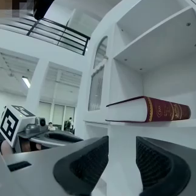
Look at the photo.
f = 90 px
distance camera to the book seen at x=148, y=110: 5.1 inches
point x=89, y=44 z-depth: 91.9 inches
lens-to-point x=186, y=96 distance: 10.8 inches
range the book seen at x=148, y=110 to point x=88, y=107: 18.7 inches
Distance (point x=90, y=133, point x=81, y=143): 20.9 inches
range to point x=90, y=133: 23.2 inches
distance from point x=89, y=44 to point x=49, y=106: 170.3 inches
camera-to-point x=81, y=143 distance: 3.6 inches
